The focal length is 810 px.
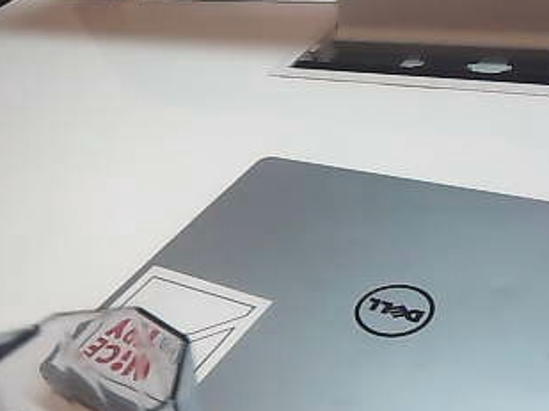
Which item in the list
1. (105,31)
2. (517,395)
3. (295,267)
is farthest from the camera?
(105,31)

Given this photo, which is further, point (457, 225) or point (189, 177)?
point (189, 177)

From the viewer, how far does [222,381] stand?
0.394 metres

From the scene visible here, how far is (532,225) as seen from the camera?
1.478ft

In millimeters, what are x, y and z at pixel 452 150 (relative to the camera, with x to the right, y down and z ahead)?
(122, -37, 571)

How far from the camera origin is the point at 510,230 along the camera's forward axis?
45.0 cm

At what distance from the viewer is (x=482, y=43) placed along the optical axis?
2.304ft

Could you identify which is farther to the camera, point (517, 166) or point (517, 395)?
point (517, 166)

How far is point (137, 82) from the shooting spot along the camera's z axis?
0.785m

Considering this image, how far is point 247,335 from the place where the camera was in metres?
0.418

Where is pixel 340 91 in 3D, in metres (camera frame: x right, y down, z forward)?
(0.053, -0.092, 0.679)

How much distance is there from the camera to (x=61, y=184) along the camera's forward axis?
643mm

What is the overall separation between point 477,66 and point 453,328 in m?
0.330

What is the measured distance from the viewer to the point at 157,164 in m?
0.639

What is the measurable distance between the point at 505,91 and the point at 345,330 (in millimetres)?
293

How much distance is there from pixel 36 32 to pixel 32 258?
1.594 feet

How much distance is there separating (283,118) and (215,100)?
83 millimetres

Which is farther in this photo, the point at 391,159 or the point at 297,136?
the point at 297,136

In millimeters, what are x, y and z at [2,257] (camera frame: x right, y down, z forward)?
(-195, 37, 570)

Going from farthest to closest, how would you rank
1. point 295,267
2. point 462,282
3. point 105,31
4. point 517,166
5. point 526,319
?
1. point 105,31
2. point 517,166
3. point 295,267
4. point 462,282
5. point 526,319

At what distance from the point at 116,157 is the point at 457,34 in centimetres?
31.2

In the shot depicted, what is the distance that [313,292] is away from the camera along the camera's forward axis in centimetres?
43.7

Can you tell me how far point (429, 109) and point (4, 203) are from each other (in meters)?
0.338
